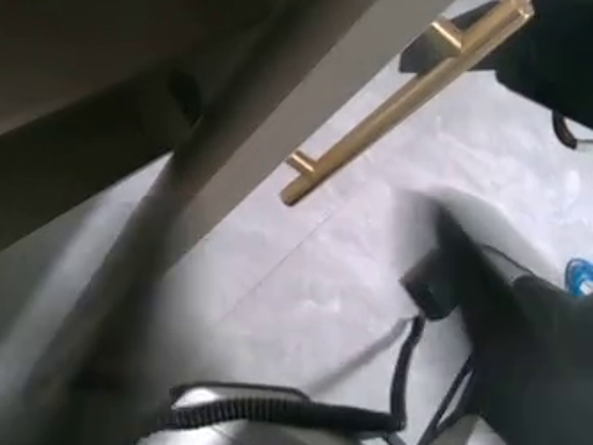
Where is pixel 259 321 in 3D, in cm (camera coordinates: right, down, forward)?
(-6.0, 15.7, 92.4)

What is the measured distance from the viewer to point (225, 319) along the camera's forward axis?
89.2cm

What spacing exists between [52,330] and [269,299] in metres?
0.349

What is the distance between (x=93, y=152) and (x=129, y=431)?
371 millimetres

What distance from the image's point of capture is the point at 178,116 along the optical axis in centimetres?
77.2

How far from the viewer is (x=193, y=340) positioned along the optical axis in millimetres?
856

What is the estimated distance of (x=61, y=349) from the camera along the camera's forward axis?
28.64 inches

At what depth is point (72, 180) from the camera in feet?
2.368

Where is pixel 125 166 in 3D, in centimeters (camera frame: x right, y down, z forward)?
(-23.0, -7.5, 77.4)

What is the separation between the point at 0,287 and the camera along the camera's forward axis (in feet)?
2.313

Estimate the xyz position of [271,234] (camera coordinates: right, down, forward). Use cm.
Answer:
(-4.4, 2.0, 100.3)

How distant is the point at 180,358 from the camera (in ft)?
2.740

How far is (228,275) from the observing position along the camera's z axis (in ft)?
3.034

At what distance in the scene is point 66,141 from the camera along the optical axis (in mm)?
725
